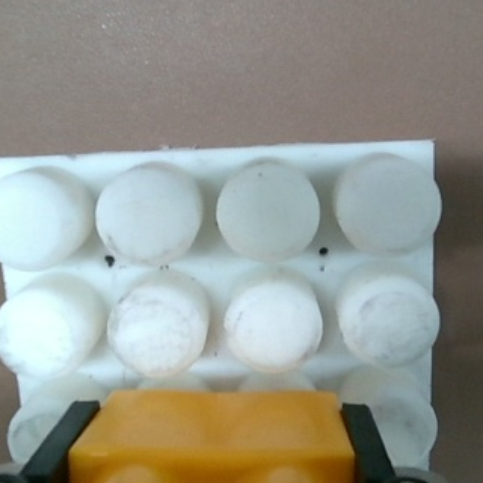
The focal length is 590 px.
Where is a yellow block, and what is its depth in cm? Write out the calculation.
Location: (189, 477)
Endpoints: (71, 477), (352, 477)
Apparent size = 352 - 71 = 281 px
Real size ~ 6.0 cm
Distance = focal length * real size / apparent size = 590 * 6.0 / 281 = 12.6 cm
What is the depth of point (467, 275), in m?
0.179
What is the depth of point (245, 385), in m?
0.172
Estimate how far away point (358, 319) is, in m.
0.161
